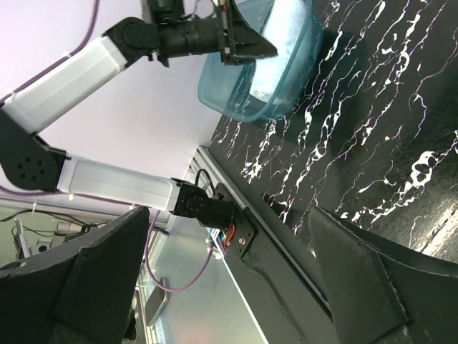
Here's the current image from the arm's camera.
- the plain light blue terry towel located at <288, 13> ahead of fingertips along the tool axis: 43.3 cm
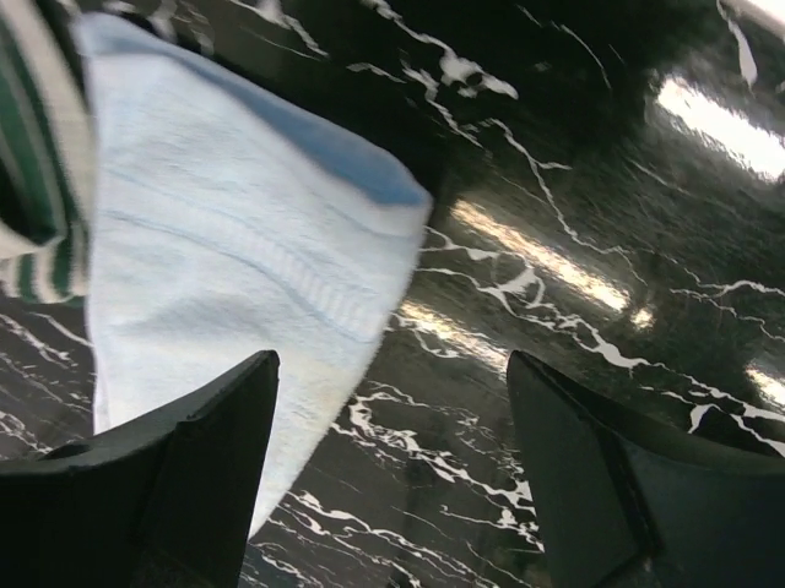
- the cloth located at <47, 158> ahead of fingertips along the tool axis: 11.5 cm
